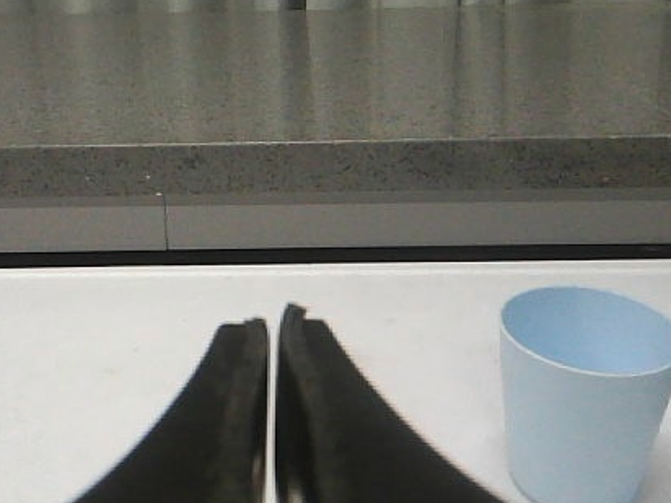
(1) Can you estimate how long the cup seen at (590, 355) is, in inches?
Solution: Roughly 4 inches.
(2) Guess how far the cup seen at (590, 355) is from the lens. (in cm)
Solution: 39 centimetres, roughly.
